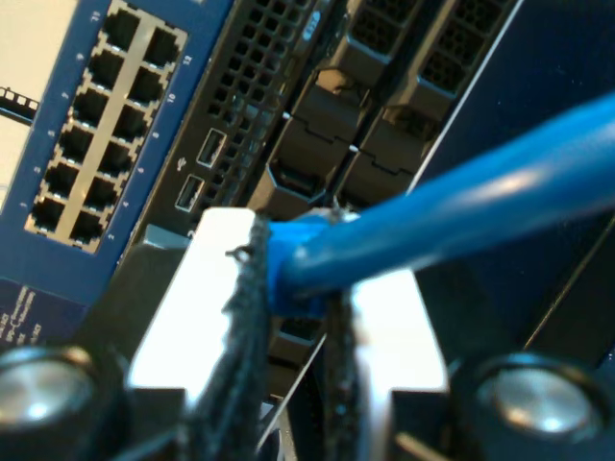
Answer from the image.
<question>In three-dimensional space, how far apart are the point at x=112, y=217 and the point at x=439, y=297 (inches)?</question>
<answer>6.8 inches</answer>
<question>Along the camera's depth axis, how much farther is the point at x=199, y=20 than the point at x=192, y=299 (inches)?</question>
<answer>4.9 inches</answer>
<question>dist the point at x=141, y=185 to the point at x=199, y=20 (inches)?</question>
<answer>2.5 inches</answer>
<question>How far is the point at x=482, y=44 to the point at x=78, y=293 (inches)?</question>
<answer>7.1 inches</answer>
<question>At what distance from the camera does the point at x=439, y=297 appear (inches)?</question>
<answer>3.3 inches</answer>
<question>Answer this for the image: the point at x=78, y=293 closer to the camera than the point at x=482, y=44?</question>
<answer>nope</answer>
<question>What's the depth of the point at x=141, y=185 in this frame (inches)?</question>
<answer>8.8 inches</answer>
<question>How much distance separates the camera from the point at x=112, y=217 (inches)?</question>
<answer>9.0 inches</answer>
